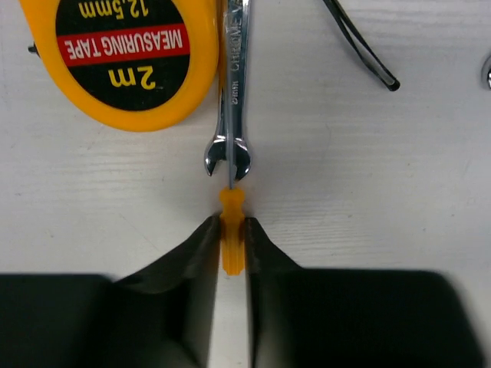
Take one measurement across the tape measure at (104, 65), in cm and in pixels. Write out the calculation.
Real span ≈ 5.3 cm
Edge pixels: (45, 65), (215, 65)
Span in pixels = 215 - 45 = 170 px
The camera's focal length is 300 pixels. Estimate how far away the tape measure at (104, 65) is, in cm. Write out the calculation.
Depth = focal length · real span / span in pixels = 300 · 5.3 / 170 = 9.4 cm
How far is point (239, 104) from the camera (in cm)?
11.6
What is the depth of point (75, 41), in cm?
8.8
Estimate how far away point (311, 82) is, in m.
0.115
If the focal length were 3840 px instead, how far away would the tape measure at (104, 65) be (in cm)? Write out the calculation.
Depth = focal length · real span / span in pixels = 3840 · 5.3 / 170 = 119.7 cm
